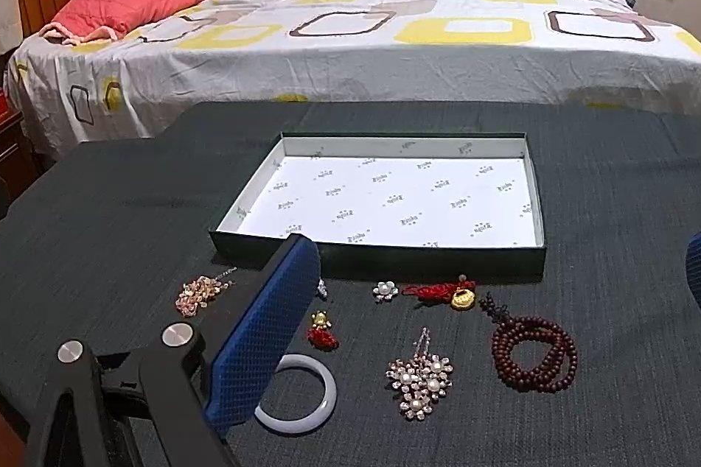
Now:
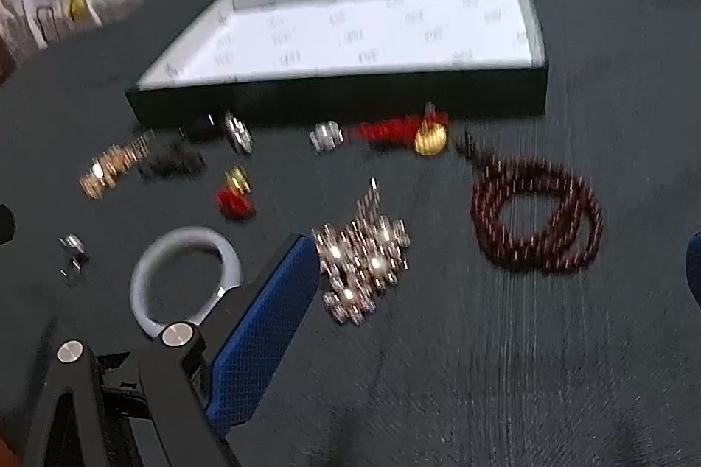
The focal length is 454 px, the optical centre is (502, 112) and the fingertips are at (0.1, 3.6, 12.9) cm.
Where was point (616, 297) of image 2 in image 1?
[584, 407]
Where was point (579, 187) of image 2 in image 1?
[563, 337]
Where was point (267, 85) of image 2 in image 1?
[335, 247]
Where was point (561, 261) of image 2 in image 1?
[550, 384]
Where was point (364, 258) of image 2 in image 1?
[424, 380]
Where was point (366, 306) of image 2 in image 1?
[427, 410]
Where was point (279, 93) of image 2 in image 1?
[346, 254]
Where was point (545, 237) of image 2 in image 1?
[540, 369]
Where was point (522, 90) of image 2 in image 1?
[527, 262]
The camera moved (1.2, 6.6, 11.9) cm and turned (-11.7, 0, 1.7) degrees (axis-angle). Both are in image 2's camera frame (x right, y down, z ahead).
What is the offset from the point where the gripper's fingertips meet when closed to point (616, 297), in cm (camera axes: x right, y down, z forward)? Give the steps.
Match in image 1: (584, 407)
Lens distortion: too large to triangulate
Depth by eye ≈ 18.5 cm
Right of the camera ≈ 5.1 cm
Down from the camera ≈ 8.2 cm
Offset = (right, down, depth) - fingertips = (5.1, 8.2, 18.5) - (0.1, 3.6, 12.9) = (5.0, 4.6, 5.6) cm
Would the fingertips close on that exact spot? no
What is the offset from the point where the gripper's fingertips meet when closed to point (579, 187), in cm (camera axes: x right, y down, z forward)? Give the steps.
Match in image 1: (563, 337)
Lens distortion: too large to triangulate
Depth by eye ≈ 22.7 cm
Right of the camera = (x - centre x) · depth / focal length = (579 - 502) · 22.7 / 454 = 3.8 cm
Down from the camera = (y - centre y) · depth / focal length = (187 - 112) · 22.7 / 454 = 3.8 cm
Offset = (right, down, depth) - fingertips = (3.8, 3.8, 22.7) - (0.1, 3.6, 12.9) = (3.7, 0.2, 9.8) cm
Would the fingertips close on that exact spot? no
